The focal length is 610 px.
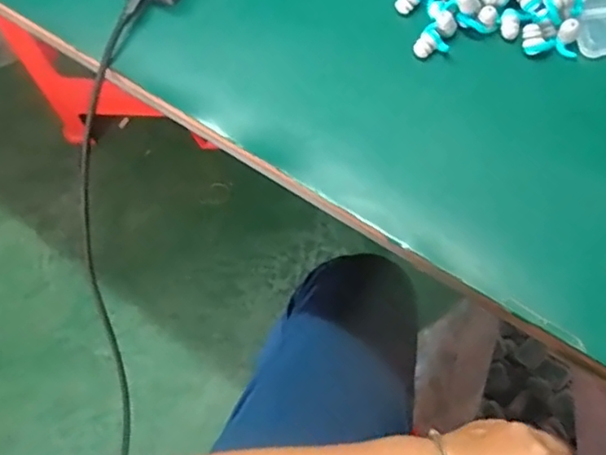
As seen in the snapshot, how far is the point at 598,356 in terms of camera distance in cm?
33.3

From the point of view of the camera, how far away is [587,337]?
1.106 feet

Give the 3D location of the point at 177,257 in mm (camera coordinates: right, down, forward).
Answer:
(-244, 58, 1220)

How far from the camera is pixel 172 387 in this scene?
3.643 ft

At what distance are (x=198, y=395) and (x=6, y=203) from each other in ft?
2.196

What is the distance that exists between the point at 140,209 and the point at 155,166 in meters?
0.097

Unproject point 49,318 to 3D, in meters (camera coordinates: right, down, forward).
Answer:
(-0.484, 0.173, 1.202)

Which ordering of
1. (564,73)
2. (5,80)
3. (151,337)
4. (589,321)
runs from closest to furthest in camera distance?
(589,321), (564,73), (151,337), (5,80)

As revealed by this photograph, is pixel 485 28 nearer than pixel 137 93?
Yes

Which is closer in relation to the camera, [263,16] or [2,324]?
[263,16]

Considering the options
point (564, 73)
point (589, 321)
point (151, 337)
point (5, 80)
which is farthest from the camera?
point (5, 80)

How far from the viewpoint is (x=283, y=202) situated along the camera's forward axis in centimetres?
120.9

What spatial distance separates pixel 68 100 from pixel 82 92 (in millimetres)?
30

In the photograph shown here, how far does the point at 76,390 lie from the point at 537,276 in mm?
1020

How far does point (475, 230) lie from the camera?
37.2 centimetres

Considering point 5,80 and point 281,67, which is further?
point 5,80

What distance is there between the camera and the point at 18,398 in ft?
3.899

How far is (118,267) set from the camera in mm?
1217

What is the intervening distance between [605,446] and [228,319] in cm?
67.4

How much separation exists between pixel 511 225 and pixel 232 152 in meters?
0.188

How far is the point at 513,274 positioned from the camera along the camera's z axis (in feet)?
1.171

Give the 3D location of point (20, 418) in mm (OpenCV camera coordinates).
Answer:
(-525, 356, 1179)

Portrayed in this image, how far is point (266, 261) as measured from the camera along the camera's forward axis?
1190 mm
